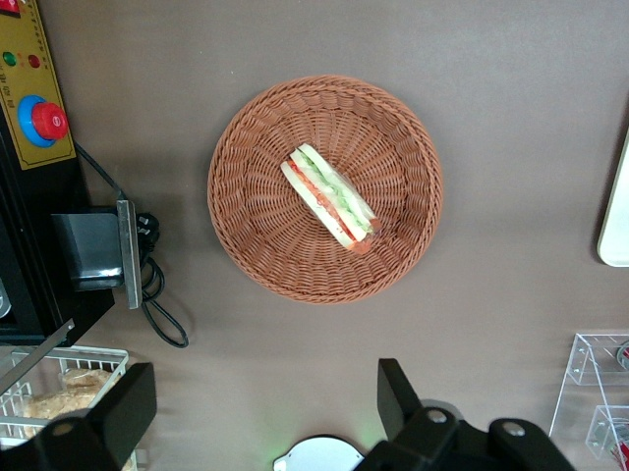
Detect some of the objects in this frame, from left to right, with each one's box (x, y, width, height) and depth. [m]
- white wire basket: [0, 346, 138, 125]; 0.517 m
- packaged bread: [23, 369, 109, 102]; 0.608 m
- brown wicker basket: [208, 76, 234, 227]; 0.482 m
- sandwich: [280, 143, 101, 111]; 0.427 m
- clear acrylic rack: [549, 332, 80, 139]; 0.660 m

